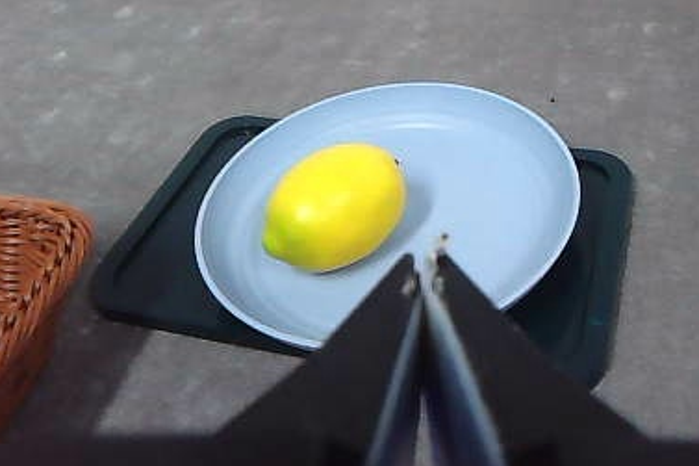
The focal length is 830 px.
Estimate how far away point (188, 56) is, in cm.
63.4
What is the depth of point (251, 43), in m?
0.64
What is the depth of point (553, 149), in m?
0.45
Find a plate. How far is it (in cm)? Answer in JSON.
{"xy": [503, 182], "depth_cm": 45.7}
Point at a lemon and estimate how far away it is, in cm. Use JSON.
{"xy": [338, 205], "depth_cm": 39.7}
